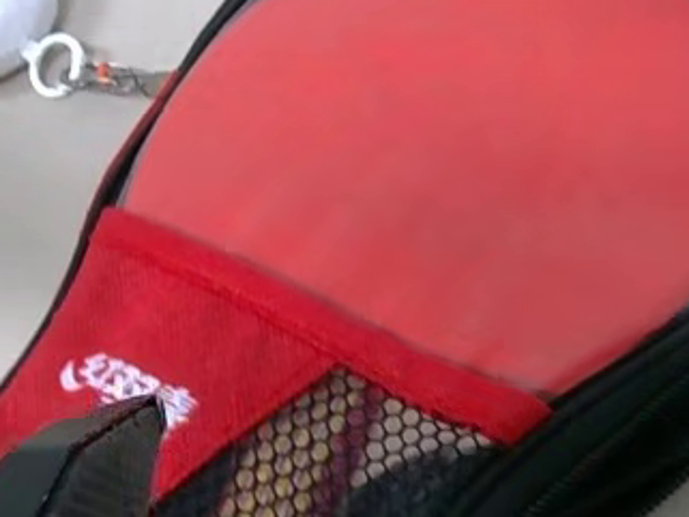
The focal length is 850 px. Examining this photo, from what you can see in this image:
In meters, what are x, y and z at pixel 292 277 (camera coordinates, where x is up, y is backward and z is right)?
(-0.005, -0.188, -0.011)

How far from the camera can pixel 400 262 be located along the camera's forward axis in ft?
0.599

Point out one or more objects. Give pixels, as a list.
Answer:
- table tennis paddle (471,136)

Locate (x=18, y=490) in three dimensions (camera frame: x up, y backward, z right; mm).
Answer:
(-20, -71, -28)

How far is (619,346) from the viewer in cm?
15.7

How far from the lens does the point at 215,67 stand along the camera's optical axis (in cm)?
23.1

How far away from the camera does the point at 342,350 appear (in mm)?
169

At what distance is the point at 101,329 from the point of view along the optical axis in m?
0.192

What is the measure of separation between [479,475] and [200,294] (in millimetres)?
75

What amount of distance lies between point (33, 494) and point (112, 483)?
0.051ft

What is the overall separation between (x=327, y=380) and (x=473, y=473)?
1.37 inches

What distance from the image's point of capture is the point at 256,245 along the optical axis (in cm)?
19.6

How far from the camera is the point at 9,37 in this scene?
293mm

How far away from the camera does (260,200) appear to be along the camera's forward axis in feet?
0.668
